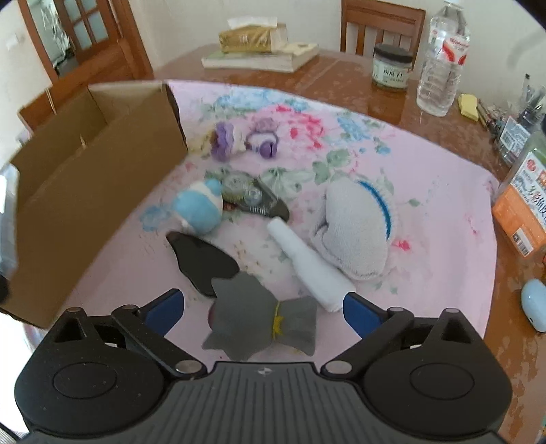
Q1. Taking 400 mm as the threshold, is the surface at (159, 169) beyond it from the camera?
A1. no

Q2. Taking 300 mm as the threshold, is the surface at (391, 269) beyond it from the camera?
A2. no

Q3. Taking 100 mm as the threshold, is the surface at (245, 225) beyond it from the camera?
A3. yes

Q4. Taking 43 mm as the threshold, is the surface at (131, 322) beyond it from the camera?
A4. yes

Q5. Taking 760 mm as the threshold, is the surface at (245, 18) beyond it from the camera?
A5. no

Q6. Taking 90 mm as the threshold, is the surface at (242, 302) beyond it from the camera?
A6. yes

